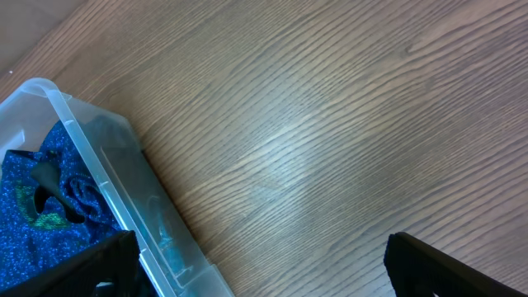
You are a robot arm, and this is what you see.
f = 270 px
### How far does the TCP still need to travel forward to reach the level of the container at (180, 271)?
6.0 inches

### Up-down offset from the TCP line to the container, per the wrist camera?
7.6 inches down

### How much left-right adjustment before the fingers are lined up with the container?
3.8 inches to the left

